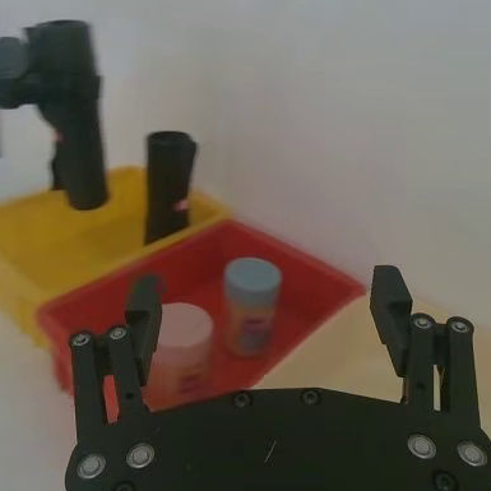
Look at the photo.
Can you tell me which is farther away, the pink-lidded jar @ 180,369 or the grey-blue lid @ 250,277?
The grey-blue lid is deeper.
I'd like the distance from the camera to the pink lid @ 185,337.
Close to 364 millimetres.
Wider than 31 millimetres? I mean the grey-blue lid @ 250,277.
yes
